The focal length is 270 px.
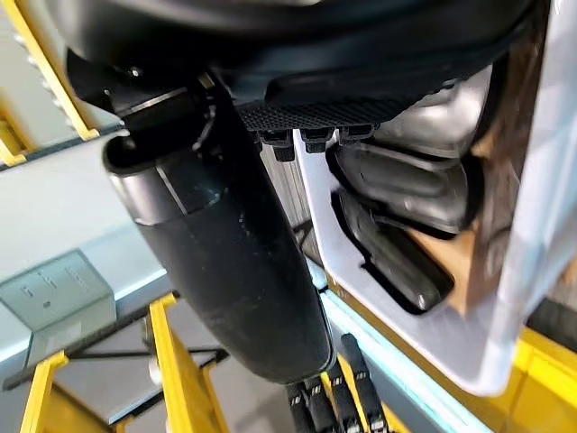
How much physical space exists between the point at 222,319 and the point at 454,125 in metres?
0.312

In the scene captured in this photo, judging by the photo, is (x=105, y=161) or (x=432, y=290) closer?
(x=105, y=161)

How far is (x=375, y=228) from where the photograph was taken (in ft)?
1.597

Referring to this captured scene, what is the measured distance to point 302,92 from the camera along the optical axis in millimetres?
62

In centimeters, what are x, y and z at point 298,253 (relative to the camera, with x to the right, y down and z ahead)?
(0.3, 0.8, 7.1)

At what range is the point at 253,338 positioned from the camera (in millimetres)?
71

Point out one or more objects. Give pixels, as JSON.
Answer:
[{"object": "box wall", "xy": [531, 299]}]

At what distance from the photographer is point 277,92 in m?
0.062

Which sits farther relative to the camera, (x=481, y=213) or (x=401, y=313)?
(x=401, y=313)

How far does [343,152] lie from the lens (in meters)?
0.476

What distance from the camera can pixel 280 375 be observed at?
0.080 m

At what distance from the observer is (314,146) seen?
16.5 cm

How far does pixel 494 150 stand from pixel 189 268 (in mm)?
390

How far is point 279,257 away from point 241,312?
17 mm

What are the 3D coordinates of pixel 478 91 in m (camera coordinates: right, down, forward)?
(0.177, -0.122, 0.251)

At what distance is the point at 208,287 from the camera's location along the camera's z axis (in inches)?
2.47

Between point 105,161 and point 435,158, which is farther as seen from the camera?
point 435,158

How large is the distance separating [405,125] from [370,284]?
353mm
